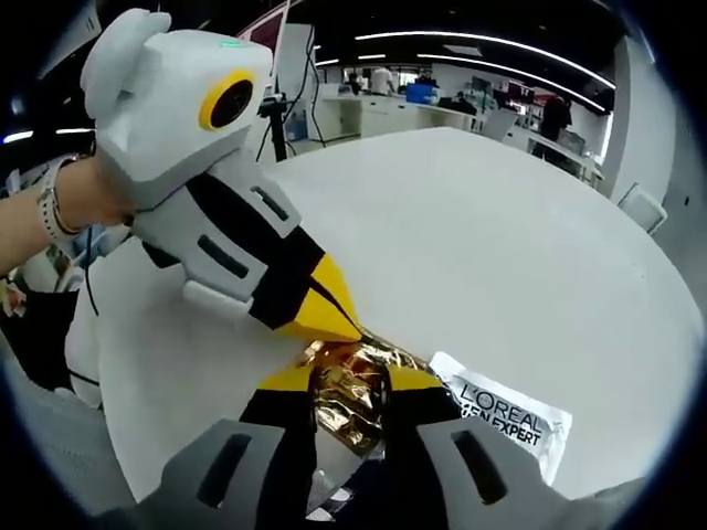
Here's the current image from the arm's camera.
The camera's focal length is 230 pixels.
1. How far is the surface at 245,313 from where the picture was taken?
93 mm
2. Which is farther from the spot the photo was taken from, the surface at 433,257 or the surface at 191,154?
The surface at 433,257
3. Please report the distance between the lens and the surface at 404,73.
3760 mm
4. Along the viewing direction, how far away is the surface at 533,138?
1345 mm
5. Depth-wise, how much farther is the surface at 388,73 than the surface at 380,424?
3025 mm
